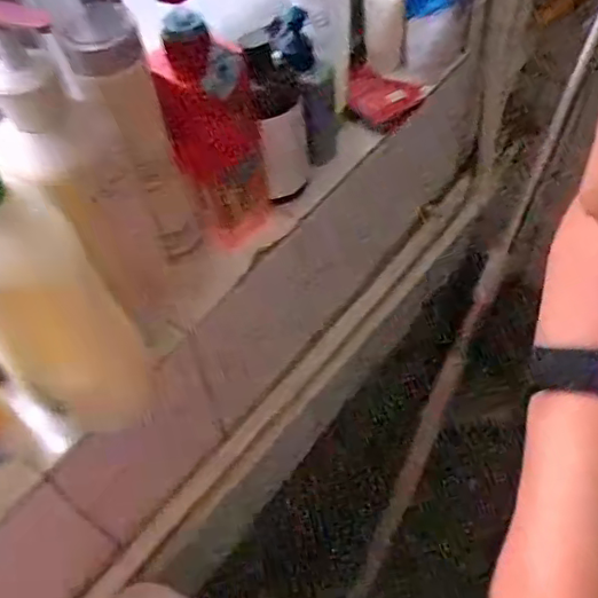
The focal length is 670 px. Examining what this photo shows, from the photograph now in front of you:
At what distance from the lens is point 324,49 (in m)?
0.61

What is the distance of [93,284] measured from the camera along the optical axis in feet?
1.36

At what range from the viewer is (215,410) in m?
0.69

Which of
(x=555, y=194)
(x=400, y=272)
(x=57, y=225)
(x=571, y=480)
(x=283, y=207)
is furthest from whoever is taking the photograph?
(x=400, y=272)

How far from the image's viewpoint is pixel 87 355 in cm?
43.4

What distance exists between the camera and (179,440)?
662 mm

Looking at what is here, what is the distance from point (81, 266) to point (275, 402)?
0.38 meters

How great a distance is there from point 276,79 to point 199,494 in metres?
0.42

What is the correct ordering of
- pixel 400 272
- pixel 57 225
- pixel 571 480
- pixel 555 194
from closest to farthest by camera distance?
1. pixel 571 480
2. pixel 57 225
3. pixel 555 194
4. pixel 400 272

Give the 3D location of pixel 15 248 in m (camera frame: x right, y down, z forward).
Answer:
(-0.157, -0.028, 0.373)

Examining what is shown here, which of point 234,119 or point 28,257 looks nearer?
point 28,257

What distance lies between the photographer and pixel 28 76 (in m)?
0.36

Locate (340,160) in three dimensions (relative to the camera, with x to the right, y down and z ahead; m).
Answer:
(0.042, -0.138, 0.671)

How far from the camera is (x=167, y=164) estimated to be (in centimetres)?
48.9

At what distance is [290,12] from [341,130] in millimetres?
142

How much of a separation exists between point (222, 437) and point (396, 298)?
0.966ft

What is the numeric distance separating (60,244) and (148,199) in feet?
0.42

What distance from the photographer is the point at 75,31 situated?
43.4cm

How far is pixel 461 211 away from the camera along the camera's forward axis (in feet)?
2.99

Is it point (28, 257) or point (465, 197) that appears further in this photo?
point (465, 197)

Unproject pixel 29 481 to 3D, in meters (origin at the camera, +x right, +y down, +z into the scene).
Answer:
(-0.195, 0.132, 0.486)

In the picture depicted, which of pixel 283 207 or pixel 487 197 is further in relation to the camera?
pixel 487 197

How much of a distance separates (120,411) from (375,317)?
0.44 m
